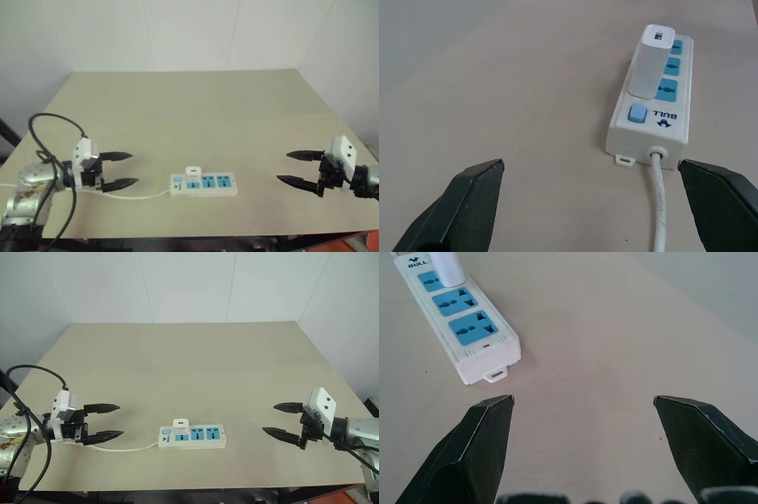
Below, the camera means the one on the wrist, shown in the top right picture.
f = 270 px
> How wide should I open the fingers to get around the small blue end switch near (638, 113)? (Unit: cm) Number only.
1.2
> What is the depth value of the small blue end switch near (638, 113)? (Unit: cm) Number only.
19.7
